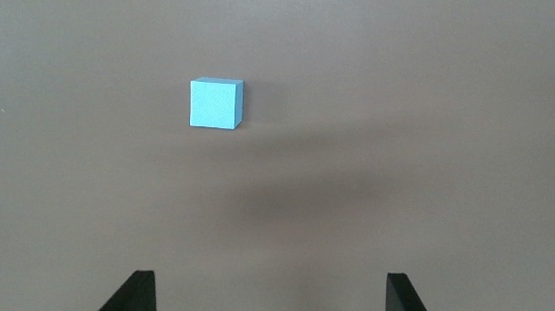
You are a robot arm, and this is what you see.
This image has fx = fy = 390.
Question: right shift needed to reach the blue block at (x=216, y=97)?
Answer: No.

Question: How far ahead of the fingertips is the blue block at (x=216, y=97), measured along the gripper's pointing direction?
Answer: 35.2 centimeters.

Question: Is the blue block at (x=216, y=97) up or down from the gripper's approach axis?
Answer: Up.

